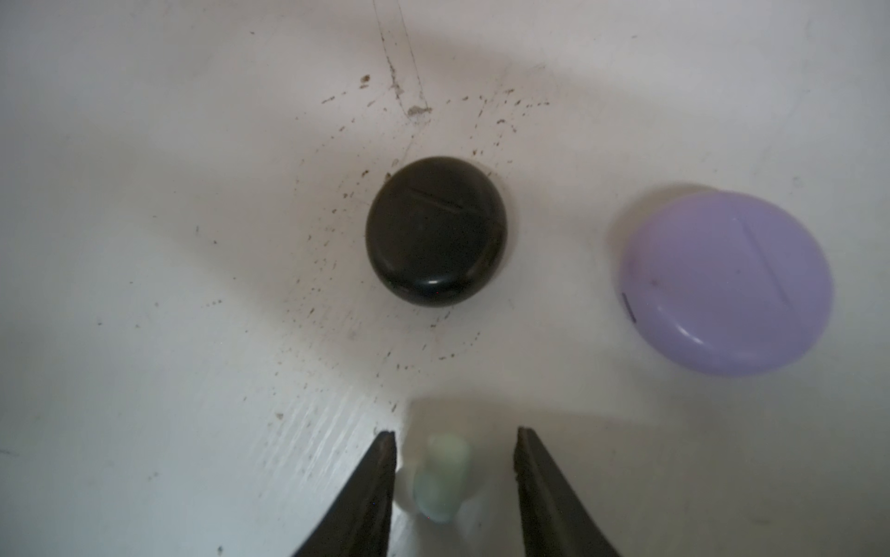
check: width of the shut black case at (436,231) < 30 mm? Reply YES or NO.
NO
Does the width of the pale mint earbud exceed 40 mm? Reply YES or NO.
NO
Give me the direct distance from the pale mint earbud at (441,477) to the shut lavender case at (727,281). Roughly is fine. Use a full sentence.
Measured point to point, the pale mint earbud and the shut lavender case at (727,281) are 97 mm apart.
